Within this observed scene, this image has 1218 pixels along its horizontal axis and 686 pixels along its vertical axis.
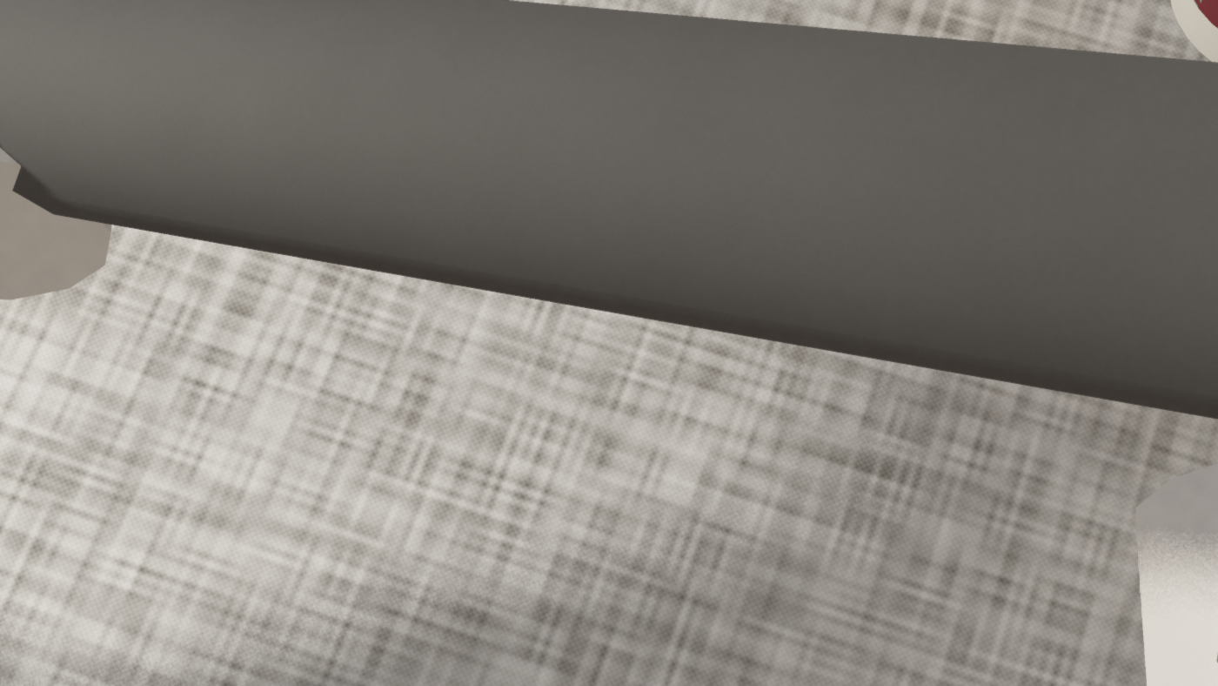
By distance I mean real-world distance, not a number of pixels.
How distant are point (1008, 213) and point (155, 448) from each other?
36.8cm

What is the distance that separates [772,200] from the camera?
0.382 metres

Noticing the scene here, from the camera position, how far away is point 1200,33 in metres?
0.733

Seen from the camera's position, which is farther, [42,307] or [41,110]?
[42,307]

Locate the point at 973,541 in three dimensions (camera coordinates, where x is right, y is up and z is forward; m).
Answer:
(0.096, -0.052, 0.671)

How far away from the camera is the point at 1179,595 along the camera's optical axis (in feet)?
1.540

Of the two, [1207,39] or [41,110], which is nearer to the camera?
[41,110]

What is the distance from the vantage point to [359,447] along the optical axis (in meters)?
0.679

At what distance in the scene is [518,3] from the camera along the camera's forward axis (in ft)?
1.422

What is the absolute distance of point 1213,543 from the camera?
0.467m

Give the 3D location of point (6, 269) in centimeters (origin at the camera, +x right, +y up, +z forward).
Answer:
(-12.6, 1.5, 53.2)

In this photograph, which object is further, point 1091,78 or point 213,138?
point 213,138

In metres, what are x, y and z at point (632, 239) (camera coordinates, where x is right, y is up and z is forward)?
(0.004, 0.016, 0.401)

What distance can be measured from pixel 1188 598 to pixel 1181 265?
0.458ft

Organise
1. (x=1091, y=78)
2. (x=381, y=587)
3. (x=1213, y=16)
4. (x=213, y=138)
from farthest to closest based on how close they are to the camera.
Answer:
(x=1213, y=16)
(x=381, y=587)
(x=213, y=138)
(x=1091, y=78)

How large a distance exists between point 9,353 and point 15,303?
0.015 m

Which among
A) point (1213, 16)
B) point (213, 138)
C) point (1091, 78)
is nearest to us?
point (1091, 78)

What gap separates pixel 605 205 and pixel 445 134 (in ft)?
0.114

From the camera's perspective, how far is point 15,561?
0.663 metres

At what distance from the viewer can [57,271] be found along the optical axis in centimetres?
53.2

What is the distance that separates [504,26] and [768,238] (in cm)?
6.9

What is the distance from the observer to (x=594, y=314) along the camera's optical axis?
2.288 feet

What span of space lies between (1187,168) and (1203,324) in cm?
2.1
